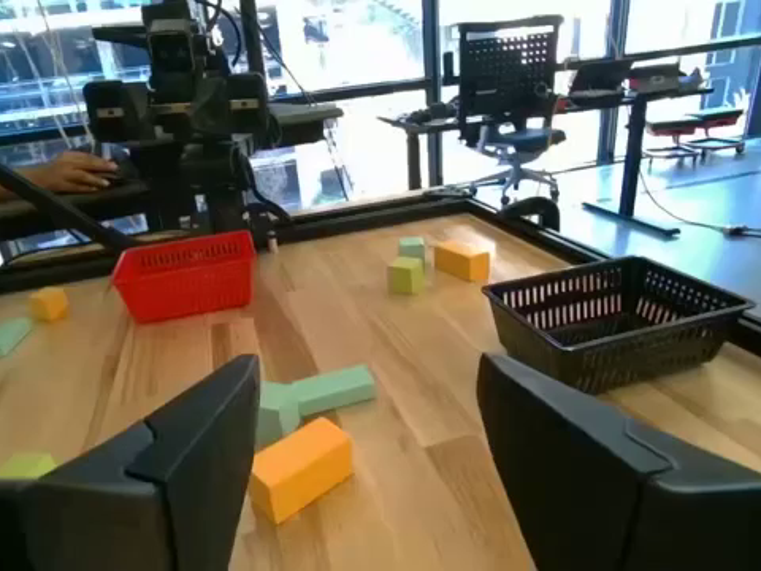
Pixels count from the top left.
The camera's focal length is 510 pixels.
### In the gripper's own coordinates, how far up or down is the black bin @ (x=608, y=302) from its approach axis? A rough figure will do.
12 cm down

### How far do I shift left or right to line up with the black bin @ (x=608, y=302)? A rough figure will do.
24 cm right

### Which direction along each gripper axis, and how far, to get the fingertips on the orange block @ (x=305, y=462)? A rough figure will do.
2 cm left, 14 cm down, 15 cm forward

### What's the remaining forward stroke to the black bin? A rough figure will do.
33 cm

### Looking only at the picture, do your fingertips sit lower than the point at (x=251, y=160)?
yes

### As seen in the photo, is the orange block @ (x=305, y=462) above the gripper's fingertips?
no

